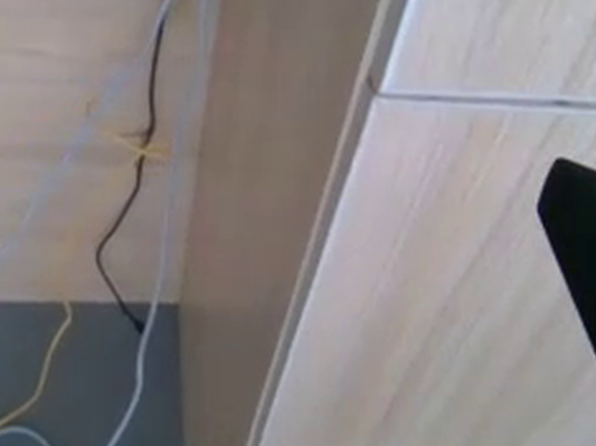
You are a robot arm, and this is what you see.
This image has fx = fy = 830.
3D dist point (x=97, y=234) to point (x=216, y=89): 362 millimeters
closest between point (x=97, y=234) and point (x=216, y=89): point (x=216, y=89)
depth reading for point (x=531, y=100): 431 millimeters
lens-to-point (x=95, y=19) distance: 915 millimeters
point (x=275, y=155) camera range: 610 millimeters
